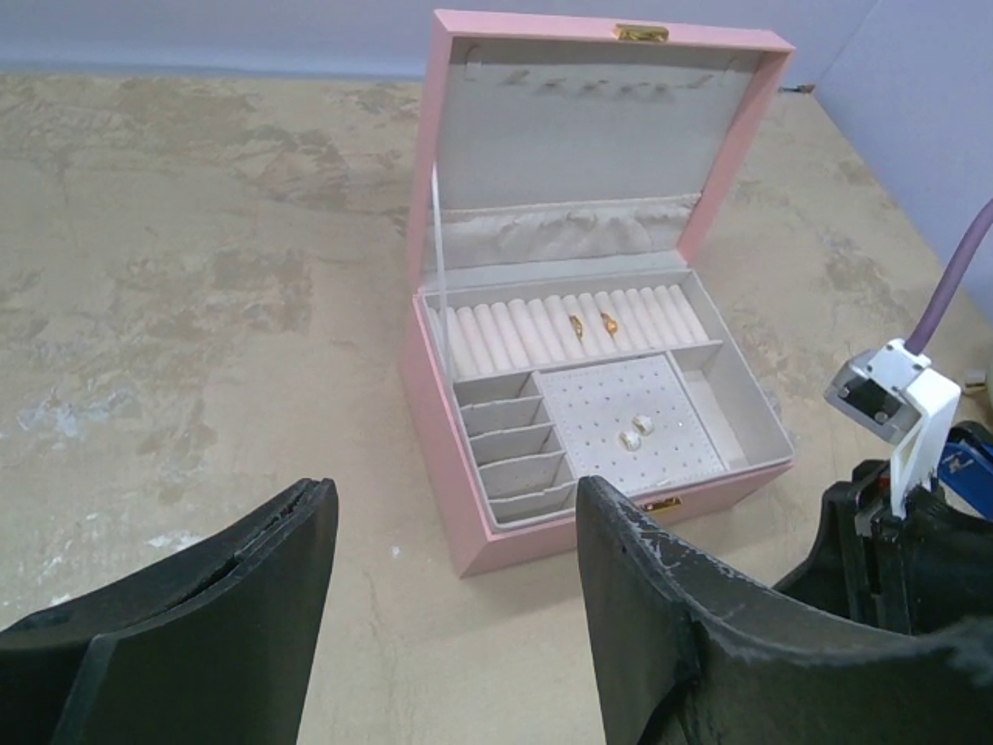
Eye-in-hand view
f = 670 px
<question>How much more forward travel do the fingers need to be level with the open pink jewelry box at x=449, y=497? Round it.</question>
<answer>About 6 in, forward only.</answer>
<question>Do we move right or left to line up with the open pink jewelry box at x=449, y=497?</question>
<answer>Pretty sure it's left.</answer>
